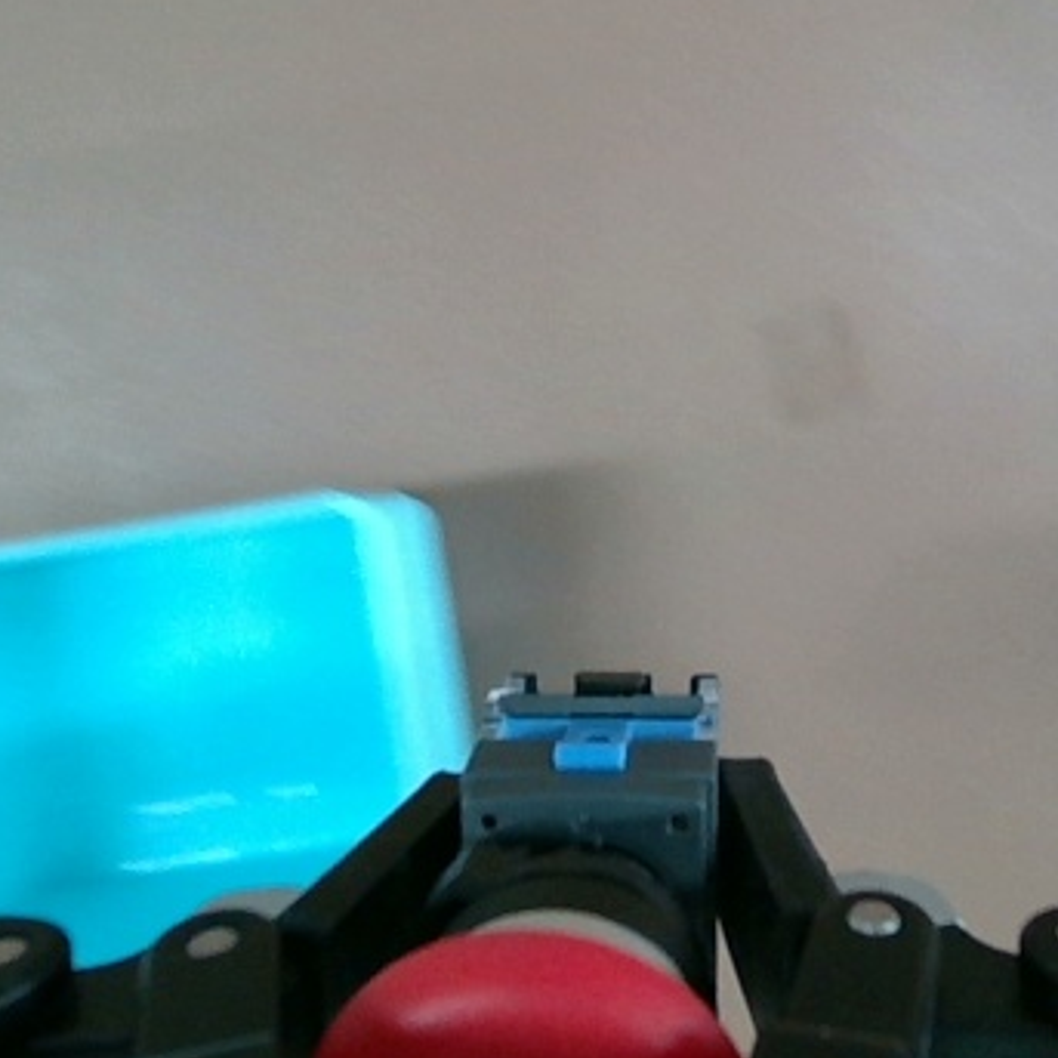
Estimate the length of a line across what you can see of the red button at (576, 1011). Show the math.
Physical span ≈ 3.0 cm
Endpoints: (340, 1011), (714, 1011)
Span in the image = 714 − 340 = 374 px
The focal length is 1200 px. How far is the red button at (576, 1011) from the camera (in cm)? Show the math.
Depth = focal length × physical span / span in the image = 1200 × 3.0 / 374 = 9.6 cm
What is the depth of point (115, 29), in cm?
31.6
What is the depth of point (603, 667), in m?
0.318
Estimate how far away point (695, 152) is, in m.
0.314
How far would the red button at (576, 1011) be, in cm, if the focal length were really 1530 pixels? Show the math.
Depth = focal length × physical span / span in the image = 1530 × 3.0 / 374 = 12.3 cm
